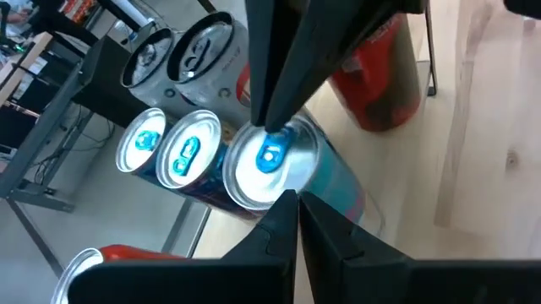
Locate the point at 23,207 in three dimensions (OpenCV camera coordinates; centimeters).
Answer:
(-276.8, 58.5, 300.6)

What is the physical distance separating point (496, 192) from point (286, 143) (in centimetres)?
20.7

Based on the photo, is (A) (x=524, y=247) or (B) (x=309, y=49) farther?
(A) (x=524, y=247)

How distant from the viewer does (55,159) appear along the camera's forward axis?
7.834ft

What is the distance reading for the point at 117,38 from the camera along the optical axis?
3.094 metres

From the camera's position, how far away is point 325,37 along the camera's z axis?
0.091 meters

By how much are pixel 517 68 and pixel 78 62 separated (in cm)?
286.7

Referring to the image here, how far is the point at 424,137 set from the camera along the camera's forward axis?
271mm

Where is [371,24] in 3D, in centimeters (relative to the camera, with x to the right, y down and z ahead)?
(3.8, -5.0, 10.4)

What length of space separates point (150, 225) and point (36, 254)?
1.492 m

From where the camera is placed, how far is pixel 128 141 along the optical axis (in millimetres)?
204

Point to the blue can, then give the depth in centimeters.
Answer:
(269,165), 12.3 centimeters

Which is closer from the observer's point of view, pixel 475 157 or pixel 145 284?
pixel 145 284

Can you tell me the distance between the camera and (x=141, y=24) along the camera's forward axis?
302.4 centimetres

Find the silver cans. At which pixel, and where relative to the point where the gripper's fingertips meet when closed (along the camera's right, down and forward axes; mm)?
(182, 55), offset (-68, -82, 64)

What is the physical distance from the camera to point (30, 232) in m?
2.637

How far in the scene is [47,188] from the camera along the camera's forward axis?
2543 millimetres

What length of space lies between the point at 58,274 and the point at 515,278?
276.9cm

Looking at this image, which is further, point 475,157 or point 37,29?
point 37,29
